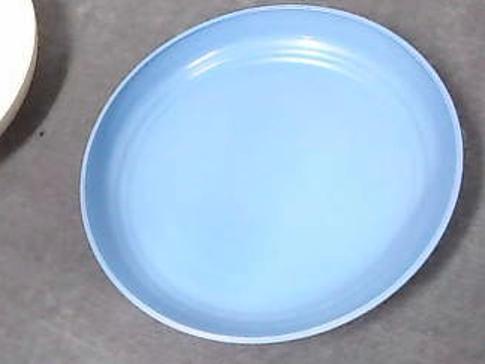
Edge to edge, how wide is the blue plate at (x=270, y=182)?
19.7 cm.
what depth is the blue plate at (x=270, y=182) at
37.3 cm.
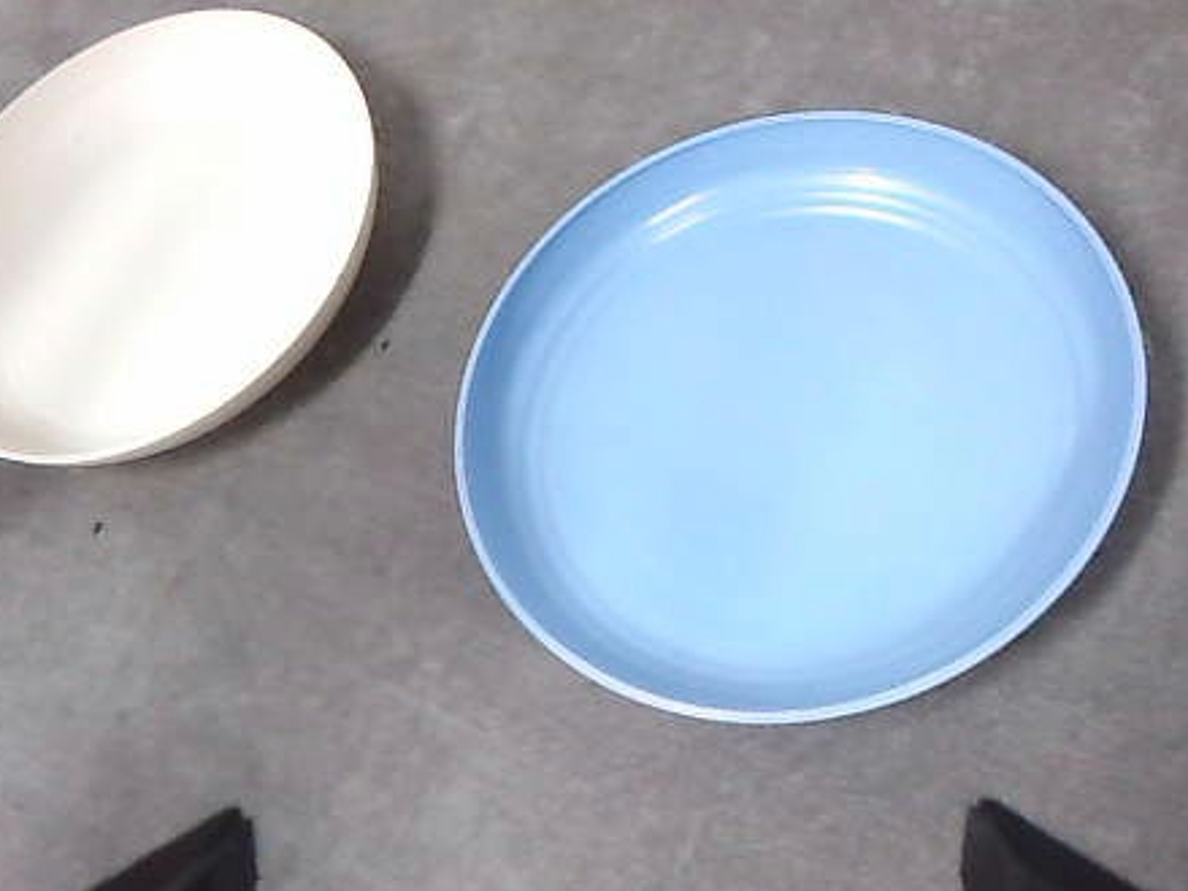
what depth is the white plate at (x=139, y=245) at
48.3 cm.
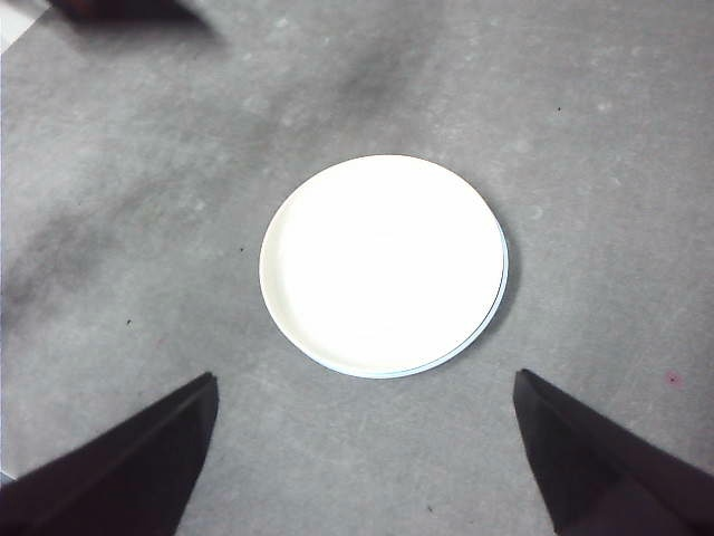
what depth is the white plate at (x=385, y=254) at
45.0 cm.
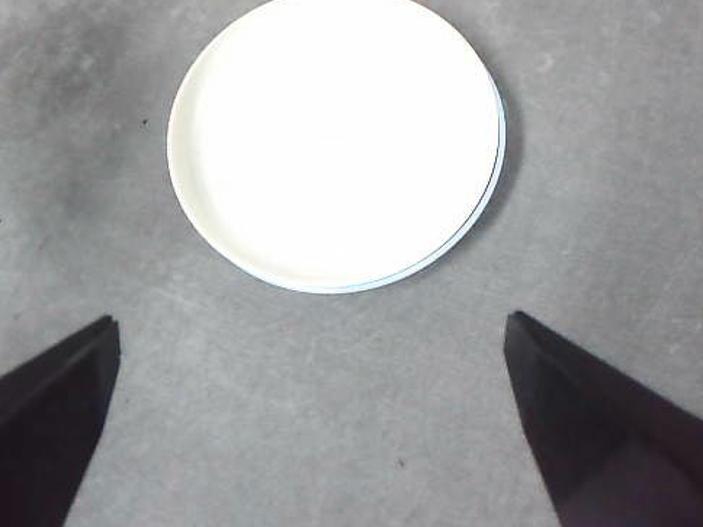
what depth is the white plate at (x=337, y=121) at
43.2 cm.
